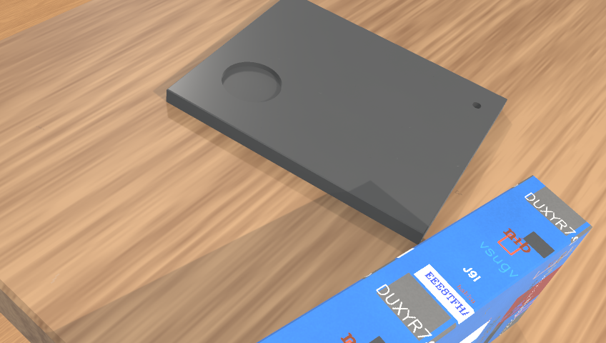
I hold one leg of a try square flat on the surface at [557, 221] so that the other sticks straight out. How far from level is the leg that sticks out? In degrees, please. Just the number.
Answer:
90
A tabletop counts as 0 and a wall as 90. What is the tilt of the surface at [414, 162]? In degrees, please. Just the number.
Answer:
0
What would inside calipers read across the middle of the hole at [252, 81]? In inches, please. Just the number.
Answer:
1.3
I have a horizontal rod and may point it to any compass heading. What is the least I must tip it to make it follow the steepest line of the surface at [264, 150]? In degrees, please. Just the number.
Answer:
90
